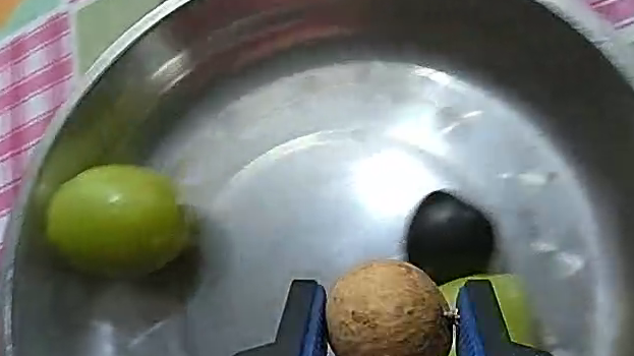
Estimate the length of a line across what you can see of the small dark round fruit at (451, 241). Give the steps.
True size ≈ 2.7 cm
Opposite edges: (410, 222), (491, 261)
Size in the image = √((491 - 410)² + (261 - 222)²) = 90 px
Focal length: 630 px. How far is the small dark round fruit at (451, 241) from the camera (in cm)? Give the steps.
Distance from the camera = focal length · true size / size in the image = 630 · 2.7 / 90 = 18.9 cm
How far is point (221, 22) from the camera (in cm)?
22.4
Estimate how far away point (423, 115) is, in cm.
22.0
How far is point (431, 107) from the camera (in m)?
0.220
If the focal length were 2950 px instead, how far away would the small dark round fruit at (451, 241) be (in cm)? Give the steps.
Distance from the camera = focal length · true size / size in the image = 2950 · 2.7 / 90 = 88.5 cm
